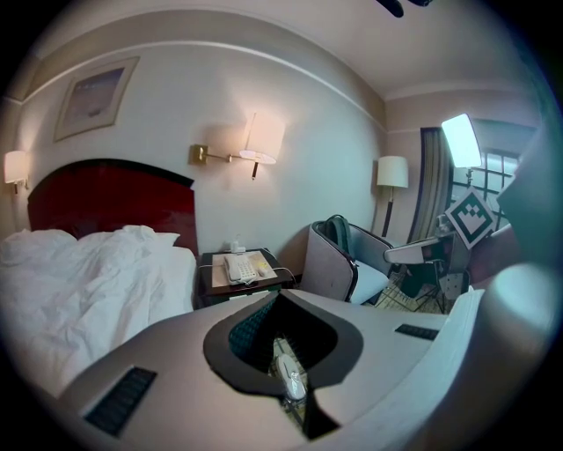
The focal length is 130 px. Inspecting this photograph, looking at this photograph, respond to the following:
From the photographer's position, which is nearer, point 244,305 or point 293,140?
point 244,305

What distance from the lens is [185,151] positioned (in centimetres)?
69.6

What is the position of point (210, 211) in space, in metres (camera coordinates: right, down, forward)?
(-0.469, -0.074, 0.870)

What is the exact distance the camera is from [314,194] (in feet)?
3.991

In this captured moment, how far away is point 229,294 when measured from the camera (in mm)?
581

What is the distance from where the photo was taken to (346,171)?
1336mm

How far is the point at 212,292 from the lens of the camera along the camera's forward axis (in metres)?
0.559

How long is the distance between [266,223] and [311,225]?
410mm

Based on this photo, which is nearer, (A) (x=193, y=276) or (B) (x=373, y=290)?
(A) (x=193, y=276)

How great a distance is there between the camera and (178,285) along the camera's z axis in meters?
0.453

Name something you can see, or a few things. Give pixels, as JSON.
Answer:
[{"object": "slipper", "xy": [288, 381]}]

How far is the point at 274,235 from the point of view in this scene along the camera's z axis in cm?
114.3

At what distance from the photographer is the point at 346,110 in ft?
3.747

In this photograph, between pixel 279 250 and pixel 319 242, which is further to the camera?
pixel 279 250

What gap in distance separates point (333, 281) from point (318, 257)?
23.2 cm

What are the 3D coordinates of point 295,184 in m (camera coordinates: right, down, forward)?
(0.145, -0.322, 1.102)

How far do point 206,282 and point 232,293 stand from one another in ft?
0.526

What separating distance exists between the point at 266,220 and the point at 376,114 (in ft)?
7.302
